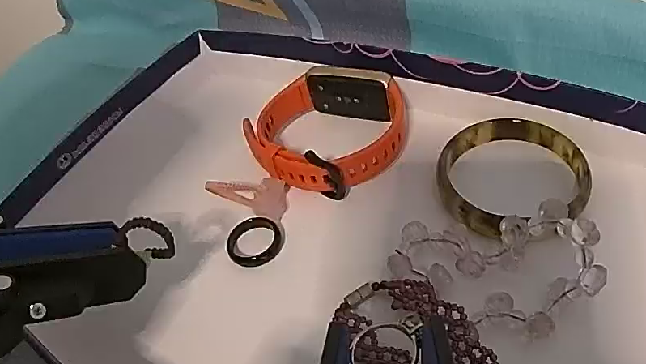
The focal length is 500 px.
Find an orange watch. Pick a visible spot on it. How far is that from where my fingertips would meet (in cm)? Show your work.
Where the fingertips would meet: pixel (385, 350), depth ≈ 12.9 cm
Orange watch: pixel (331, 90), depth ≈ 22.5 cm
Ahead = object depth - fingertip depth = 22.5 - 12.9 = 9.6 cm
Right of the fingertips ≈ -2.4 cm
Down from the fingertips ≈ -9.4 cm
Total distance = √(ahead² + right² + down²) = √(9.6² + (-2.4)² + (-9.4)²) = 13.6 cm
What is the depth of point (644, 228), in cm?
17.1
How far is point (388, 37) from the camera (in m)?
0.290
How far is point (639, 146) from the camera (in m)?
0.185
